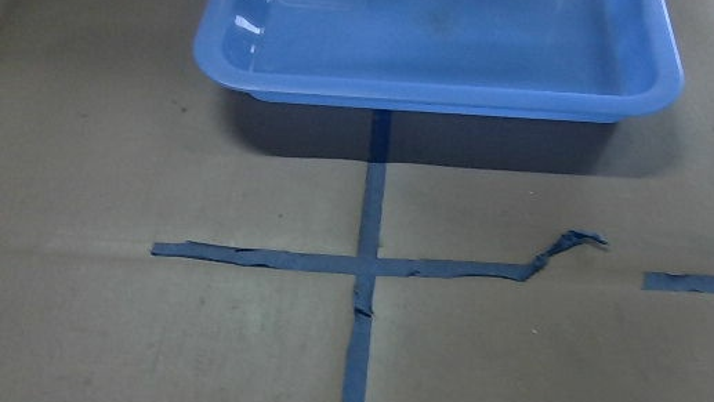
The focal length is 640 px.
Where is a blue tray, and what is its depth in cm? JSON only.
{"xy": [532, 21], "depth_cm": 41.5}
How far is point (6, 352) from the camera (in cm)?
27.6
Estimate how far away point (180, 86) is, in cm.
36.7
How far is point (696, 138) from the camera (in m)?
0.37
